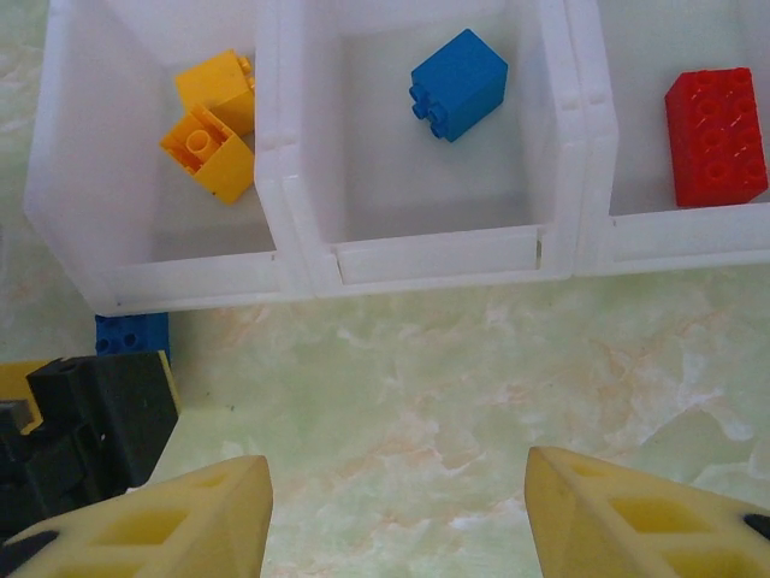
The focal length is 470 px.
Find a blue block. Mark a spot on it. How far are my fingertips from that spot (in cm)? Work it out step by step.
Where the fingertips would meet: at (397, 473), depth ≈ 9.3 cm
Blue block: at (457, 82), depth ≈ 23.5 cm
Forward = object depth - fingertip depth = 23.5 - 9.3 = 14.2 cm
Right of the fingertips ≈ 3.3 cm
Down from the fingertips ≈ -14.1 cm
Total distance = √(forward² + right² + down²) = √(14.2² + 3.3² + (-14.1)²) = 20.3 cm
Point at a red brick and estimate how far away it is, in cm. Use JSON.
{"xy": [716, 135], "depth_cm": 21.8}
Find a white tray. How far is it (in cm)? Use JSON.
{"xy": [295, 259], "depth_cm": 21.5}
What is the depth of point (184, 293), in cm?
23.5
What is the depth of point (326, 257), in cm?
21.3
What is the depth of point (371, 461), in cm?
23.8
